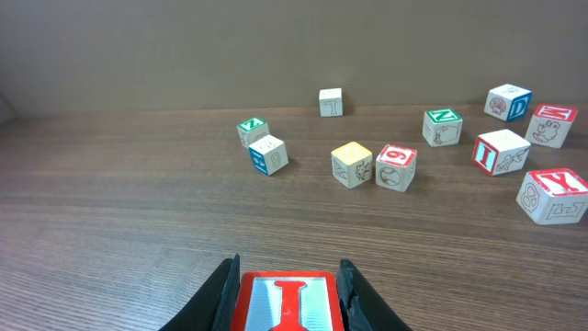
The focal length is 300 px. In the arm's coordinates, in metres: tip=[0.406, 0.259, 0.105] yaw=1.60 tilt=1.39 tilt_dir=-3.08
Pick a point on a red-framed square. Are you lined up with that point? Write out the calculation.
Red-framed square: pixel (245, 291)
Where the gripper would land, going straight down: (290, 274)
Error right in the image ≈ -0.012 m
Error up in the image ≈ -0.009 m
Image right, in the arm's axes = (cos(yaw), sin(yaw)) = (cos(1.60), sin(1.60)) = (-0.029, 1.000)
Image up, in the arm's axes = (-sin(yaw), cos(yaw)) = (-1.000, -0.029)
Move = error right · image right + error up · image up = -0.012 · (-0.029, 1.000) + (-0.009) · (-1.000, -0.029) = (0.009, -0.012) m
Goal = tip + move = (0.406, 0.259) + (0.009, -0.012) = (0.415, 0.247) m
Length of the move = √(0.009² + (-0.012)²) = 0.015 m
Lined up (within 0.02 m)? 0.015 < 0.02, so yes
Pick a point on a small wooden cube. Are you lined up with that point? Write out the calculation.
Small wooden cube: pixel (552, 197)
Where the gripper would land, going straight down: (290, 274)
Error right in the image ≈ 0.179 m
Error up in the image ≈ 0.108 m
Image right, in the arm's axes = (cos(yaw), sin(yaw)) = (cos(1.60), sin(1.60)) = (-0.029, 1.000)
Image up, in the arm's axes = (-sin(yaw), cos(yaw)) = (-1.000, -0.029)
Move = error right · image right + error up · image up = 0.179 · (-0.029, 1.000) + 0.108 · (-1.000, -0.029) = (-0.113, 0.176) m
Goal = tip + move = (0.406, 0.259) + (-0.113, 0.176) = (0.293, 0.435) m
Length of the move = √((-0.113)² + 0.176²) = 0.209 m
Lined up (within 0.02 m)? 0.209 ≥ 0.02, so no
